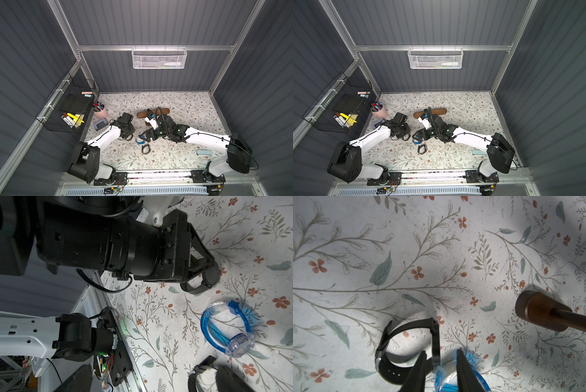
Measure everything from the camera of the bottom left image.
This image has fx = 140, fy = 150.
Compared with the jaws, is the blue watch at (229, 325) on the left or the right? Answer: right
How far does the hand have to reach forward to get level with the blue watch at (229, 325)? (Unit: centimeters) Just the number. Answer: 11.9
